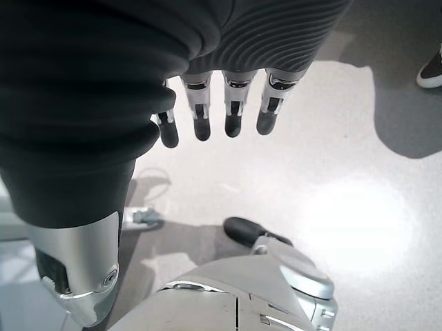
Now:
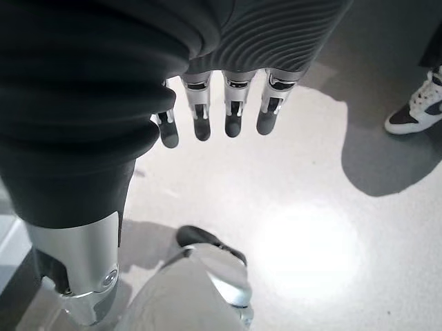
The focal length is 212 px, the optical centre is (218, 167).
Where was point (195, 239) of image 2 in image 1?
[241, 230]
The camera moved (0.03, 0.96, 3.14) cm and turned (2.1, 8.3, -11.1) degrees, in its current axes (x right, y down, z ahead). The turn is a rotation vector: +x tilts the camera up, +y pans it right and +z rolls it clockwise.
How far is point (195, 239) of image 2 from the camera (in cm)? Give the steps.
Same point in image 1: (241, 230)
Lens distortion: small
Corrected for the turn = (241, 230) rotated by (-2.1, -8.3, 11.1) degrees = (197, 239)
Disparity in x = 197 − 195 = 2 px, too small to triangulate
Estimated depth ≈ 53.9 cm
